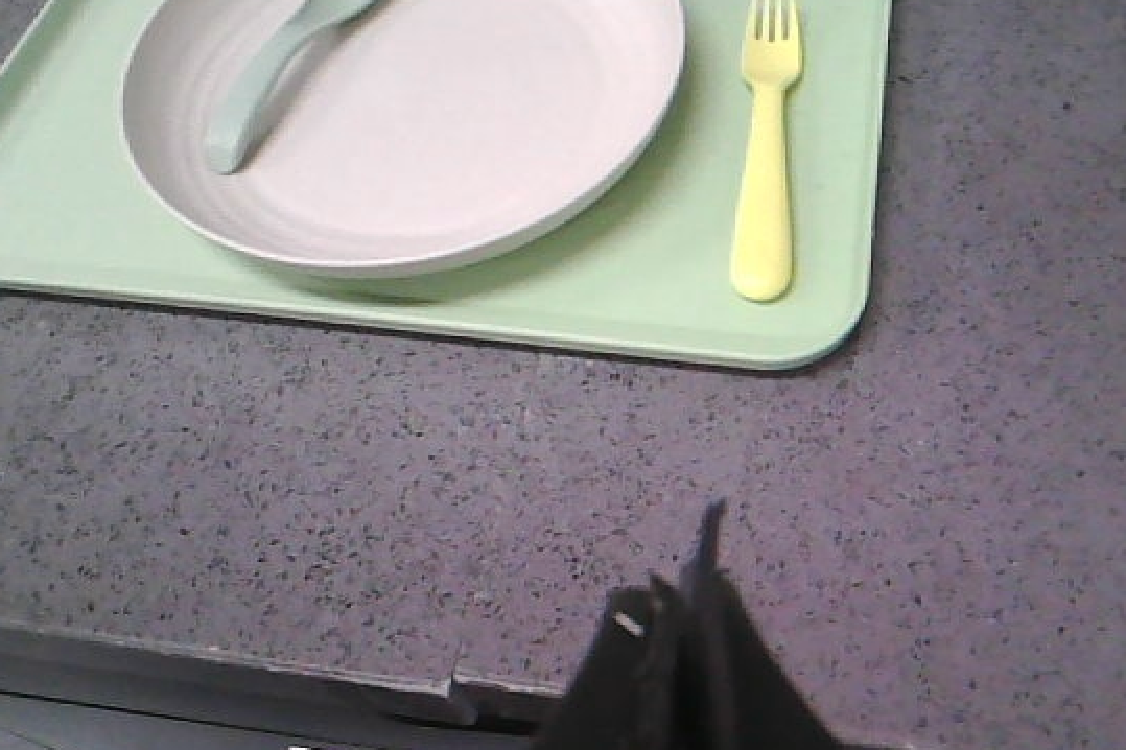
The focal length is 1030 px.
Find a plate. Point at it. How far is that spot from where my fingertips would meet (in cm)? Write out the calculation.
Where the fingertips would meet: at (682, 665), depth ≈ 11.7 cm
Plate: at (446, 126), depth ≈ 42.5 cm
Ahead = object depth - fingertip depth = 42.5 - 11.7 = 30.8 cm
Right of the fingertips ≈ -8.9 cm
Down from the fingertips ≈ -13.8 cm
Total distance = √(ahead² + right² + down²) = √(30.8² + (-8.9)² + (-13.8)²) = 34.9 cm
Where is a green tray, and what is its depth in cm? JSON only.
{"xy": [627, 280], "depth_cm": 38.0}
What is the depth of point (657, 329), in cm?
36.8
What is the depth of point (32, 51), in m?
0.461
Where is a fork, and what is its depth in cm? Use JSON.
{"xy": [771, 51], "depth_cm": 43.3}
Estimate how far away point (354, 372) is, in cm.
37.0
